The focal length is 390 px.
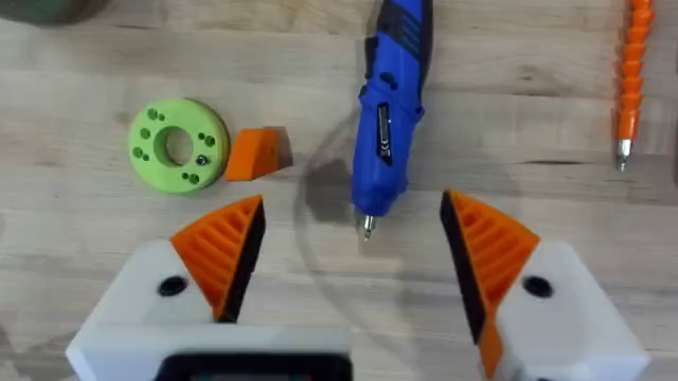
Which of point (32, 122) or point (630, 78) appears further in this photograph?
point (32, 122)

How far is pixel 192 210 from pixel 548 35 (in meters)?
0.36

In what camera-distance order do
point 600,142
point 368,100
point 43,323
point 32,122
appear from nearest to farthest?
point 368,100 → point 600,142 → point 32,122 → point 43,323

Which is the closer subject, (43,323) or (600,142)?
(600,142)

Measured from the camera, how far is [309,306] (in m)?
0.39

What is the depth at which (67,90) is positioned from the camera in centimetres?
37.3

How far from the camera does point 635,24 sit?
0.33m

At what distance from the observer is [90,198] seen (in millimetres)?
385

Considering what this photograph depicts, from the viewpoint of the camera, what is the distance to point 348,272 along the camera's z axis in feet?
1.24

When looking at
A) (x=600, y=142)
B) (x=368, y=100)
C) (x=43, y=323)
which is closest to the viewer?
(x=368, y=100)

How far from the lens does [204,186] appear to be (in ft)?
1.20

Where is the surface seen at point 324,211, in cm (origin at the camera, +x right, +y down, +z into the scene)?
(-1.8, 2.5, 37.2)

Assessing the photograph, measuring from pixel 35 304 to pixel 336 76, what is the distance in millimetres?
389

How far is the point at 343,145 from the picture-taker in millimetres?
363

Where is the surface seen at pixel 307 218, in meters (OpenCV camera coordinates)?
(-0.035, 0.033, 0.374)

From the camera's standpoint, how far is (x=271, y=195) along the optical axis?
0.37m

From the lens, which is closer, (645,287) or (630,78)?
(630,78)

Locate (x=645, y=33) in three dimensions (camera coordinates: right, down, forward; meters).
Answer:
(0.251, -0.126, 0.322)

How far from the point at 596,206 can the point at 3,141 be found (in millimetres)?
573

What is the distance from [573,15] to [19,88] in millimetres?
519

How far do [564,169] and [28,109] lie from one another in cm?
51.3

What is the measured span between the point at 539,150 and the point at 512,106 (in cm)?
4.8

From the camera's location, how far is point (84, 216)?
388 millimetres
